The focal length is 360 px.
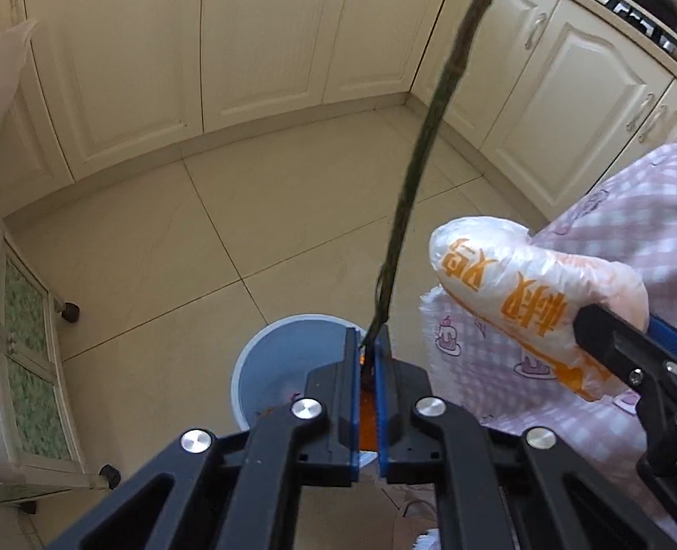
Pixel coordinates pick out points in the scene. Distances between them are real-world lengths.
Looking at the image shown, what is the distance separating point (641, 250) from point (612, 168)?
872mm

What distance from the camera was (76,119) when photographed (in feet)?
2.183

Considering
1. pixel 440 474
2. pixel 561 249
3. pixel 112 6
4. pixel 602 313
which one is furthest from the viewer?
pixel 112 6

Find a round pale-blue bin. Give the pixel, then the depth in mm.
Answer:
(279,359), 631 mm

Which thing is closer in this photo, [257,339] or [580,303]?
[580,303]

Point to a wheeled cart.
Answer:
[14,354]

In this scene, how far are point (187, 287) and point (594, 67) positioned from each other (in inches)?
49.67

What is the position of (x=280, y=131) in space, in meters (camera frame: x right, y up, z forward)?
(-0.208, 0.499, 1.161)

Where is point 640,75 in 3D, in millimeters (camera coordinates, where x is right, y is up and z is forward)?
(805, 522, 572)

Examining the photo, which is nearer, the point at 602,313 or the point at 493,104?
the point at 602,313

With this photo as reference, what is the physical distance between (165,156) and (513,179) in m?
1.174

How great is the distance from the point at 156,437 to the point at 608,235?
0.821 meters

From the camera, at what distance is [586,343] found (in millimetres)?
110

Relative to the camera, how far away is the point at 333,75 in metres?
1.066

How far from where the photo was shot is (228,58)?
80.7 cm

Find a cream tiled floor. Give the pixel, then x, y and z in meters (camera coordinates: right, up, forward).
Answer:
(198, 232), at (-0.376, 0.107, 0.897)

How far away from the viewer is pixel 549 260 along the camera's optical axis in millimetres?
127

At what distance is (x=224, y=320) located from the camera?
79.6 centimetres

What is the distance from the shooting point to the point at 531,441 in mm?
65

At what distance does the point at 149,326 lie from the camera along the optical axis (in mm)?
747
